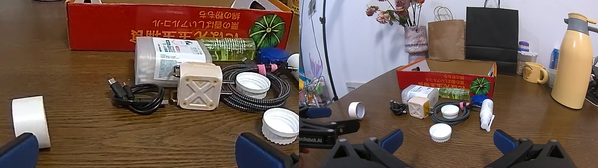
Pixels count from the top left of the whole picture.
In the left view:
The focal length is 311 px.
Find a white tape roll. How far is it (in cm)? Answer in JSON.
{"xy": [30, 121], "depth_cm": 22.7}
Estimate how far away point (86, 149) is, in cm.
25.7
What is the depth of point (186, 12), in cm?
41.3
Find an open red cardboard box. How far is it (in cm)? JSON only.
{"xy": [179, 28], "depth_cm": 42.4}
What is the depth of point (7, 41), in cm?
47.3
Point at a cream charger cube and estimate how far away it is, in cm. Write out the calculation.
Location: (198, 92)
Edges: (198, 110), (199, 62)
Apparent size = sqrt((199 - 198)^2 + (110 - 62)^2) = 48 px
Actual size ≈ 4.9 cm
Depth = focal length * actual size / apparent size = 311 * 4.9 / 48 = 31.7 cm
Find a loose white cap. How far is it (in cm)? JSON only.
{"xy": [281, 125], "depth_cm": 26.3}
